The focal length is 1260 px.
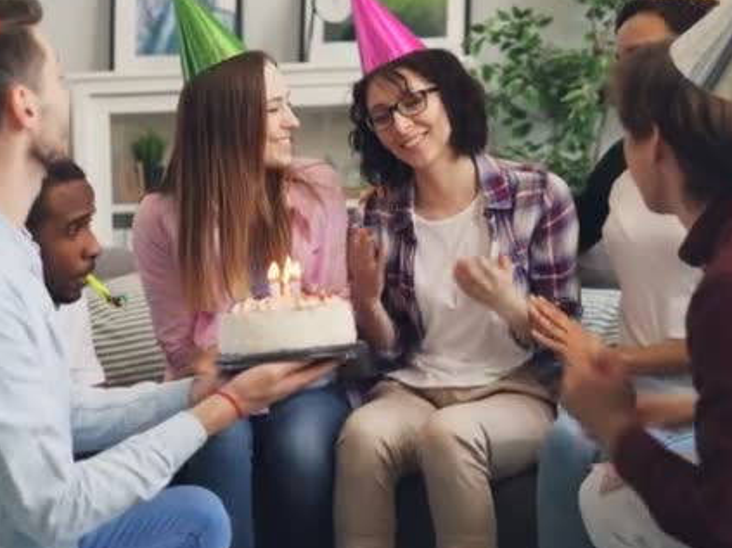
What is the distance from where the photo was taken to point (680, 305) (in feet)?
7.00

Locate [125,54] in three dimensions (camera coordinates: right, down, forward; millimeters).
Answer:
(-861, -787, 4483)

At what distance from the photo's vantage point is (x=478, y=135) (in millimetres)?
2519

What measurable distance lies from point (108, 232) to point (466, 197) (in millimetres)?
2247

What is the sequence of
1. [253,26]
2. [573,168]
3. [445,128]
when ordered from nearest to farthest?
1. [445,128]
2. [573,168]
3. [253,26]

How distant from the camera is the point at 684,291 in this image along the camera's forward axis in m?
2.13

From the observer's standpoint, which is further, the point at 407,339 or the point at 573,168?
the point at 573,168

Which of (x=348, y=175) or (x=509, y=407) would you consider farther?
(x=348, y=175)

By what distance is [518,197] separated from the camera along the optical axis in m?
2.43

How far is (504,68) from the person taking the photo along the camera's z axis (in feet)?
12.7

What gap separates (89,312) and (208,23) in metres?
0.71

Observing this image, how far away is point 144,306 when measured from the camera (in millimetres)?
2923

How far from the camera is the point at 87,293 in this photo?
295 centimetres

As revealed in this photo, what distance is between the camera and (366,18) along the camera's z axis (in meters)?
2.61

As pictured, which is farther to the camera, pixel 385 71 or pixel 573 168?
pixel 573 168

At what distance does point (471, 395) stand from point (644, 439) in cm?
89

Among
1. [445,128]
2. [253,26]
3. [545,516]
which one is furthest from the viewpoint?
[253,26]

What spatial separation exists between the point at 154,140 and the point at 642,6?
7.96 feet

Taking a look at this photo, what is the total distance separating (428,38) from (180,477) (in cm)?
224

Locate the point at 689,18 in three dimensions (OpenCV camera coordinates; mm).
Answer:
(590, -467, 2310)

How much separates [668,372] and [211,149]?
101 centimetres

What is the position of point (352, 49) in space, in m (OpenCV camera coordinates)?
(-0.05, -0.77, 4.29)

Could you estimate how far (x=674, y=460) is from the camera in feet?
4.77
